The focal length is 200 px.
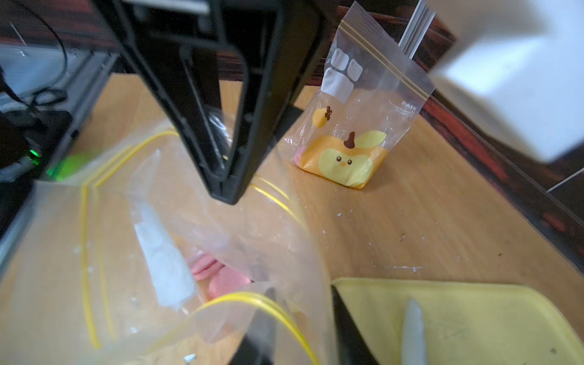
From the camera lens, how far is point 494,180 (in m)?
0.430

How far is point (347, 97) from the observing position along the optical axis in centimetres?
29.2

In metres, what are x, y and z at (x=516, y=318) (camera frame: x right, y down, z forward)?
(0.262, 0.153, 0.242)

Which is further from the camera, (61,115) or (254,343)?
(61,115)

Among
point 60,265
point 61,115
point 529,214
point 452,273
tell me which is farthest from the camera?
point 529,214

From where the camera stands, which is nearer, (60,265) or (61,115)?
(60,265)

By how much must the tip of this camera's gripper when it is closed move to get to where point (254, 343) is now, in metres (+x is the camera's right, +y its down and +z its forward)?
(-0.014, -0.003, -0.031)

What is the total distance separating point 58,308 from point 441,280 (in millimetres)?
397

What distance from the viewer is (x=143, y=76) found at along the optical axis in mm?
67

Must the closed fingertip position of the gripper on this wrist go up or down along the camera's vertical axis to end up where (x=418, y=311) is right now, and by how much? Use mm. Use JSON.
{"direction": "down", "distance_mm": 84}

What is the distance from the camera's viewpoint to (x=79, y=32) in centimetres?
41.6

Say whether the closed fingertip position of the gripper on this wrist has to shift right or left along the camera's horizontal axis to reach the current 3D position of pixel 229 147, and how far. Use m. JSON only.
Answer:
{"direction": "left", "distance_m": 0.030}

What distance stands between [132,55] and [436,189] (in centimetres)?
43.4

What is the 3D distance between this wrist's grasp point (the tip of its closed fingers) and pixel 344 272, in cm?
16.3

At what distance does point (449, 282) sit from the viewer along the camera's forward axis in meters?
0.256

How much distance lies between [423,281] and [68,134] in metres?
0.512

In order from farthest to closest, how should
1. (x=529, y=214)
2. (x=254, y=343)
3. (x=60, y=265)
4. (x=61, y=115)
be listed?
(x=529, y=214) > (x=61, y=115) > (x=60, y=265) > (x=254, y=343)

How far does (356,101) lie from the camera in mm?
296

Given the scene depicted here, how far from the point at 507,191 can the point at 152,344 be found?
60.7cm

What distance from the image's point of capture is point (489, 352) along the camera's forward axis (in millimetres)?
214

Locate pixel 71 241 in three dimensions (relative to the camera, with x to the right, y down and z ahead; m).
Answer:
(-0.229, 0.058, 0.208)

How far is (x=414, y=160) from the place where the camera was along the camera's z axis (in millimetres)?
413

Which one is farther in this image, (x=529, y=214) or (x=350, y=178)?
(x=529, y=214)

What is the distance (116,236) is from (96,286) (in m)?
0.046

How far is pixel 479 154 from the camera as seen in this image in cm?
45.3

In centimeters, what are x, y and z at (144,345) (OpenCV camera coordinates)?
(-12.6, 12.8, 17.0)

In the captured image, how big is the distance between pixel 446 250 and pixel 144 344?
36.1 cm
